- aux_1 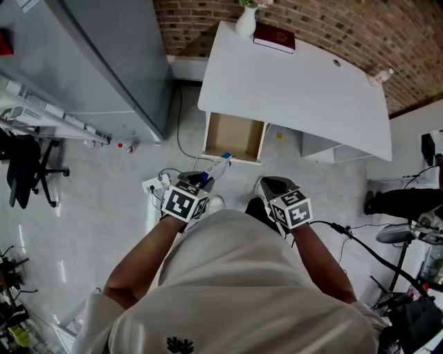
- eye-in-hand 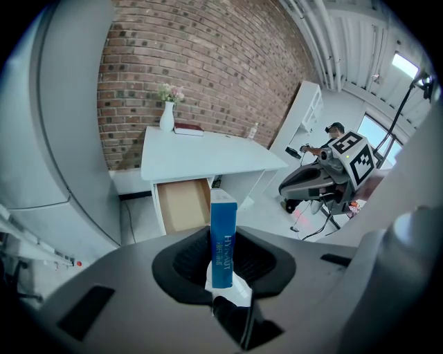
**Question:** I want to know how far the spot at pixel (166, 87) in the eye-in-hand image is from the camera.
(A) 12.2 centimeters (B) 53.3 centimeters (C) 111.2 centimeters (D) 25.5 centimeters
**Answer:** (B)

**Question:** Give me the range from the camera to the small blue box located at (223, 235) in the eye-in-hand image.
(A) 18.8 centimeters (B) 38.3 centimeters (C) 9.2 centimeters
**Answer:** (C)

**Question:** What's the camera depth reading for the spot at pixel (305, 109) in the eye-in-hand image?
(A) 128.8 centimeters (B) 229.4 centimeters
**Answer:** (A)

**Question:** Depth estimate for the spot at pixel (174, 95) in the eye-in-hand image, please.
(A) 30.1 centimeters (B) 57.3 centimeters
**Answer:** (B)

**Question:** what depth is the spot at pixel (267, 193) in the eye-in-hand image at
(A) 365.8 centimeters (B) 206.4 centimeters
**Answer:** (B)

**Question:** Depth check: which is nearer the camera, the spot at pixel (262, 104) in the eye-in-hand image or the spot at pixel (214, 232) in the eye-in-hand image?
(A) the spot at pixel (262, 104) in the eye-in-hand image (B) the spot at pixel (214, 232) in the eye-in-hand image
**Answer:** (B)

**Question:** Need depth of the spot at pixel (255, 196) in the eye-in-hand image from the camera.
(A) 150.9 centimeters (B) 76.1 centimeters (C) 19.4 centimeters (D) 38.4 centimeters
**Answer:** (A)

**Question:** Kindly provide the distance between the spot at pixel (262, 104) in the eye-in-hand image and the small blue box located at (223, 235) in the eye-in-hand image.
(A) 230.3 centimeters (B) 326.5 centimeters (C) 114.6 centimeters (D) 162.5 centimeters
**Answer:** (D)

